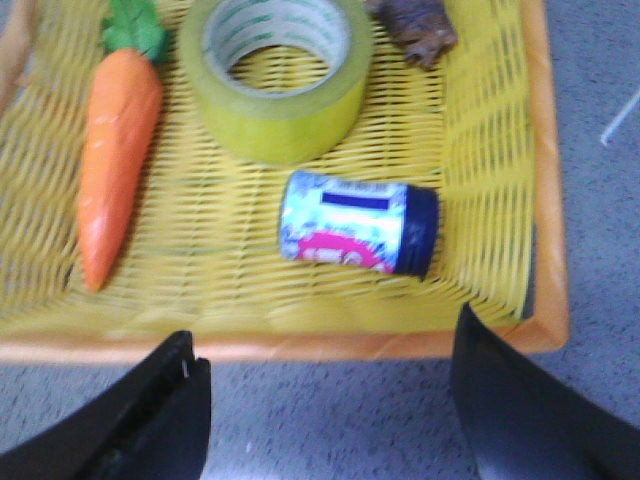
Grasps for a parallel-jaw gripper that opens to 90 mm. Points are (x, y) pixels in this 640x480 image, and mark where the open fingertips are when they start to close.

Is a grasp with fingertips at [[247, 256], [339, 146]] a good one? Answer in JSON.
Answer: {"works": false, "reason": "slips"}

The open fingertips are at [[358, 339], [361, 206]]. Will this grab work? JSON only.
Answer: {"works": false, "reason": "finger_hits_object"}

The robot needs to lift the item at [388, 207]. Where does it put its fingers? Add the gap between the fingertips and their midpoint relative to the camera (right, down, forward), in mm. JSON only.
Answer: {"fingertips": [[345, 298], [369, 175]], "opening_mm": 75, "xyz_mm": [23, 3, 270]}

